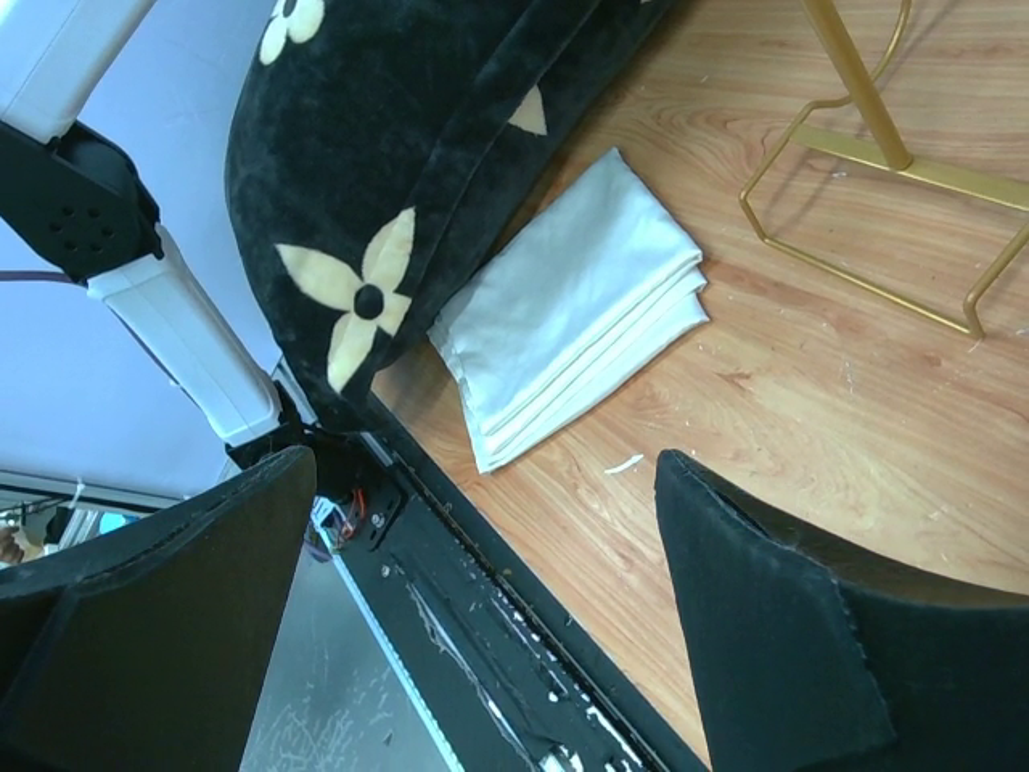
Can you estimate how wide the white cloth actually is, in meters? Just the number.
0.23
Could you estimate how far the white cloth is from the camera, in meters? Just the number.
0.51
